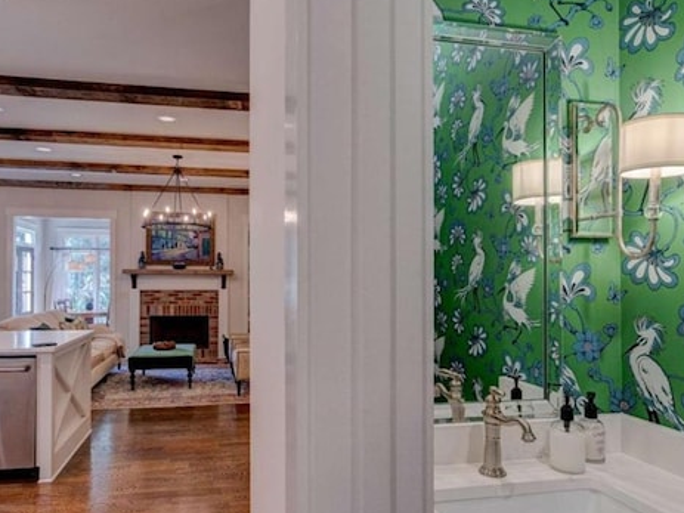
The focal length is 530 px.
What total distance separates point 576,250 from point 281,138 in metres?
1.15

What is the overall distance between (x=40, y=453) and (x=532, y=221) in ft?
11.8

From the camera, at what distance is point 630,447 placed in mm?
1519

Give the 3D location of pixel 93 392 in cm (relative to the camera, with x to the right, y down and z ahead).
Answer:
(-283, 156, 617)

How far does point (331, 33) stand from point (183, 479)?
3.66 meters

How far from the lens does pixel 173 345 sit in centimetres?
683

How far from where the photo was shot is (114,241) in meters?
8.37

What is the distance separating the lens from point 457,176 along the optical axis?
5.36 ft

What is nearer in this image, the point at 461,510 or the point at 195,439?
the point at 461,510

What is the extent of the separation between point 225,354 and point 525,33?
7.77 m

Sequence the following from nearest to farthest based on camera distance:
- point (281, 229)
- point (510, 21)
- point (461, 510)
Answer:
point (281, 229)
point (461, 510)
point (510, 21)

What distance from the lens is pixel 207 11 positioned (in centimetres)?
303

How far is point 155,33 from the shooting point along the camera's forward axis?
334 centimetres

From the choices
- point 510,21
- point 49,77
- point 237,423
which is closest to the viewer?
point 510,21

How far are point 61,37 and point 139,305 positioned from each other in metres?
5.66

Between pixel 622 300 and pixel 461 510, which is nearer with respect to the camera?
pixel 461 510

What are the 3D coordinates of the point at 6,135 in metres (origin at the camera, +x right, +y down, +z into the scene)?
(-3.43, -1.24, 5.58)

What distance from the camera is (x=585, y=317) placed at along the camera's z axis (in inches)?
62.0

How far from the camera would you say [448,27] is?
1.52 meters

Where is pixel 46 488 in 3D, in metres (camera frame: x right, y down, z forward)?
(-1.90, 1.49, 3.49)

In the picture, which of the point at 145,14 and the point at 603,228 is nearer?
the point at 603,228

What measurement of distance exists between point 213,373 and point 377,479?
24.3ft

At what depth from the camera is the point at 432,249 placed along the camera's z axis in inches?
22.4
